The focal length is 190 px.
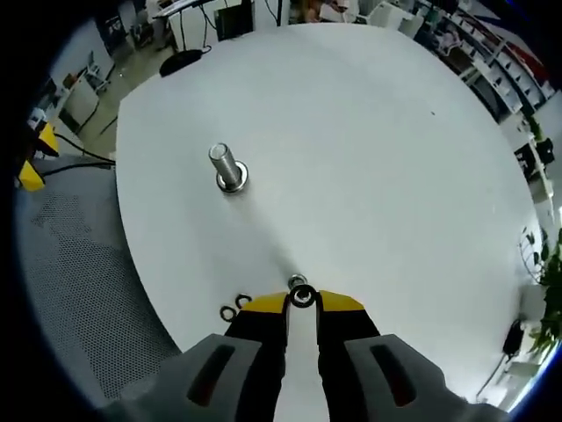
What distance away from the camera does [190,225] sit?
190mm

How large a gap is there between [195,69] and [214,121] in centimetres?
21.1

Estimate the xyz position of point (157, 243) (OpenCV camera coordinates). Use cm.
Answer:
(-16.8, 4.0, 18.0)

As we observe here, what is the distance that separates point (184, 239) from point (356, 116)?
0.958 ft

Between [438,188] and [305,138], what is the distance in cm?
22.3

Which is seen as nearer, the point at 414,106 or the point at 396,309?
the point at 396,309

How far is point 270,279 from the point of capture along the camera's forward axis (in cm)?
18.1

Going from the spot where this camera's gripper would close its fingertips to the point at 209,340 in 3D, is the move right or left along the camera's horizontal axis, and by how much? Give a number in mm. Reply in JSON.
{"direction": "left", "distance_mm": 44}

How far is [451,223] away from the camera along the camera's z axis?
21.6 centimetres

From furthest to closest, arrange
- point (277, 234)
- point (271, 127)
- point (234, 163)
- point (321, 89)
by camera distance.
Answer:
point (321, 89) > point (271, 127) > point (277, 234) > point (234, 163)

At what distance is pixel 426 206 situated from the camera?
21.8 centimetres

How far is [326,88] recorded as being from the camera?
26.3cm

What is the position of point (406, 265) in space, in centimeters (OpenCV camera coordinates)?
(13.8, 6.8, 19.4)

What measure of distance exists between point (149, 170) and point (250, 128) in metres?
0.162

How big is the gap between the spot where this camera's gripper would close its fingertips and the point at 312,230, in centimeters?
7.9

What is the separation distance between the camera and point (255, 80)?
260 mm

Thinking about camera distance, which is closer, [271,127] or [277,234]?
[277,234]

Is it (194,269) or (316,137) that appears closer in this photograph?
(194,269)

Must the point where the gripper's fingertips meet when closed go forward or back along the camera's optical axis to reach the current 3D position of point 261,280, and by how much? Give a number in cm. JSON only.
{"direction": "forward", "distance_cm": 5.3}

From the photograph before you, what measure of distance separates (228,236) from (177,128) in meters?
0.192

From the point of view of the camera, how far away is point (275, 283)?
0.181 metres

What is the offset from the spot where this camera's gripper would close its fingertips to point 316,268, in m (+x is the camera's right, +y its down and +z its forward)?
(0.012, 0.005, 0.060)

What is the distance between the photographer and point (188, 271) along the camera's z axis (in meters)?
0.176

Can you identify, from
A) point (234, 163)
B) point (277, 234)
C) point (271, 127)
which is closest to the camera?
point (234, 163)

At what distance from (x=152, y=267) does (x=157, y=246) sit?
2.8cm

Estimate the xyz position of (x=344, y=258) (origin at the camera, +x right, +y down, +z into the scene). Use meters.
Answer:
(0.054, 0.051, 0.192)

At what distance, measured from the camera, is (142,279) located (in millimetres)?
165
